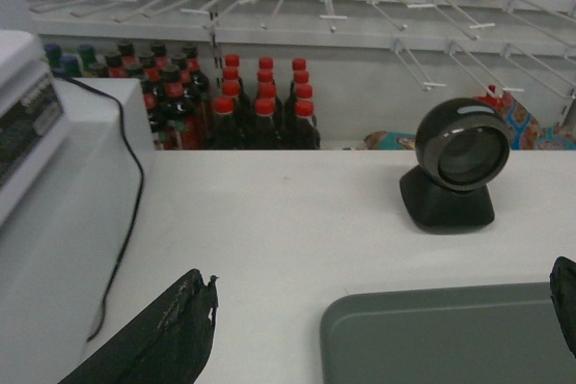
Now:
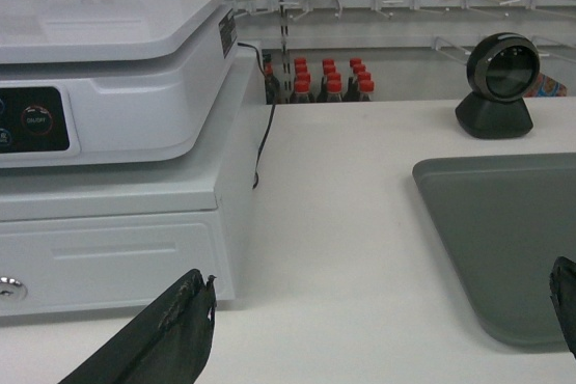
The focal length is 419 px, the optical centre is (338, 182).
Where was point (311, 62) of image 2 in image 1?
[247, 59]
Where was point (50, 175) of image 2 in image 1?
out of view
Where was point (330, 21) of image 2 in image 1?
[270, 11]
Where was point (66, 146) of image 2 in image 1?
out of view
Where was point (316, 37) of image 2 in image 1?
[252, 30]
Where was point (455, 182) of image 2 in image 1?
[381, 332]
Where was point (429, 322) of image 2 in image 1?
out of view
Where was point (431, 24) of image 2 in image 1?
[391, 22]
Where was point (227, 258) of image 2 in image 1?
out of view
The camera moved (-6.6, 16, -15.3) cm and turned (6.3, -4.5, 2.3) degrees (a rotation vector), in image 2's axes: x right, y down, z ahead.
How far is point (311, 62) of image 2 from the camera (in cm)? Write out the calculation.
Same point in image 1: (247, 59)
Lens distortion: small
Corrected for the turn = (247, 59) rotated by (-6.3, 4.5, -2.3) degrees = (279, 112)
Parallax in y = 112 - 62 = 50 px
Pixels from centre = 112 - 182 = -70 px
Depth = (focal length * move down - pixels from centre * move ahead) / parallax = (419 * 16 - (-70) * (-15.3)) / 50 = (6704 - 1071) / 50 = 5633 / 50 = 112.7 cm
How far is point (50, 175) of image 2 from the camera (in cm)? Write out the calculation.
Same point in image 1: out of view, so can't triangulate
Depth by eye ~ 27.0 cm
